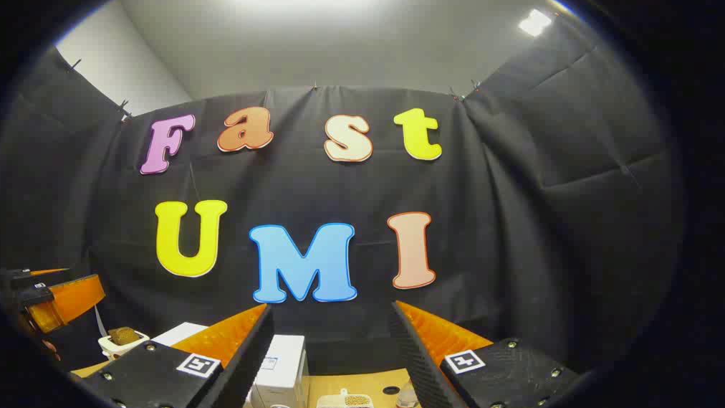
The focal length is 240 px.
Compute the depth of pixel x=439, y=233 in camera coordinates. 76.8cm
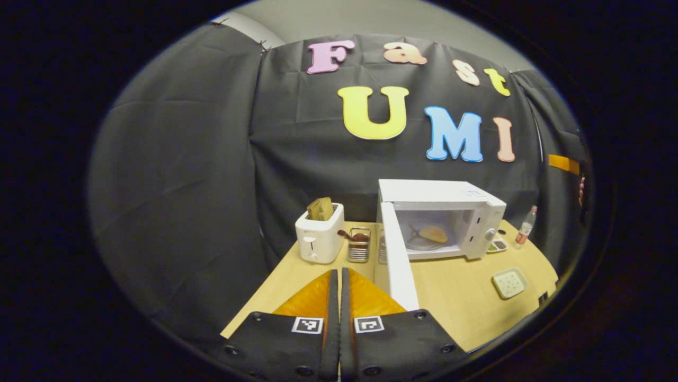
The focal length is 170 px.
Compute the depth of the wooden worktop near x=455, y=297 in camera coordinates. 32.4cm
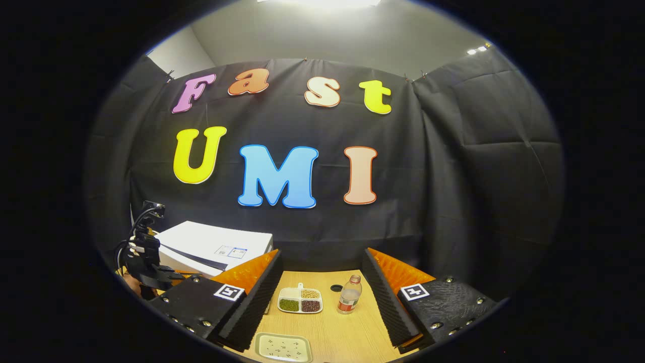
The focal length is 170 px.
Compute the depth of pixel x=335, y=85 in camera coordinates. 67.5cm
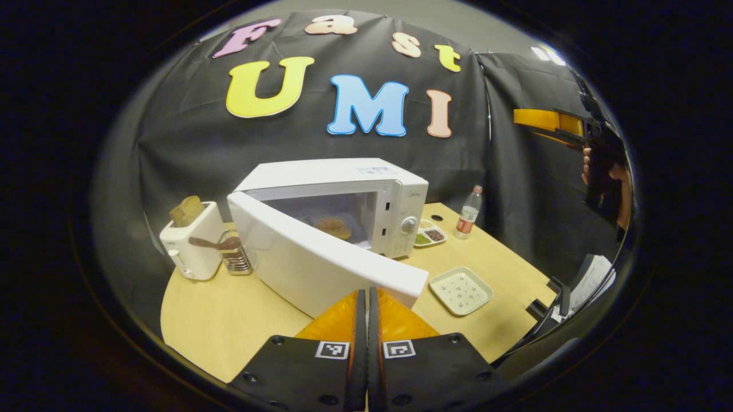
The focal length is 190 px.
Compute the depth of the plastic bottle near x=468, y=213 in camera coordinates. 59.6cm
